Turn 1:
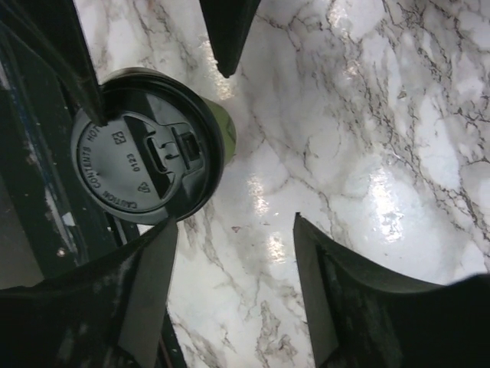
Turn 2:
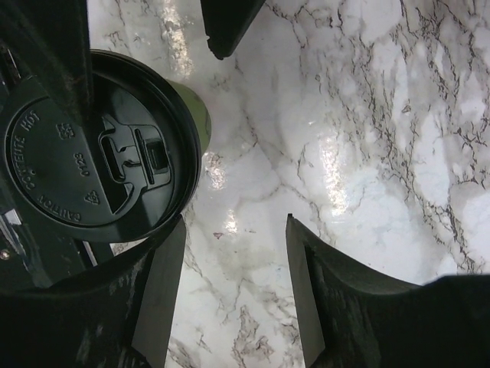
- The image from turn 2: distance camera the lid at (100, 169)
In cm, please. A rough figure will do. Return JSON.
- {"estimate_cm": 13}
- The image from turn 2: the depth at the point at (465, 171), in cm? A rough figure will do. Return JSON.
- {"estimate_cm": 23}
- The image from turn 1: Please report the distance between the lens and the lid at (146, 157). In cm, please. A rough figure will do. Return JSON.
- {"estimate_cm": 16}
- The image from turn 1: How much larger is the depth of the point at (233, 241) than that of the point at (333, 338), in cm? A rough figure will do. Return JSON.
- {"estimate_cm": 21}
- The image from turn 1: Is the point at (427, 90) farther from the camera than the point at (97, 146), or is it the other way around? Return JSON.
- {"estimate": "point at (427, 90)"}
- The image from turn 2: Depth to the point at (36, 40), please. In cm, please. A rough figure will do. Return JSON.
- {"estimate_cm": 7}
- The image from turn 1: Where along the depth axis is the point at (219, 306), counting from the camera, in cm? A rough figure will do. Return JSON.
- {"estimate_cm": 32}
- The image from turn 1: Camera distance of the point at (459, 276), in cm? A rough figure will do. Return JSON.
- {"estimate_cm": 25}
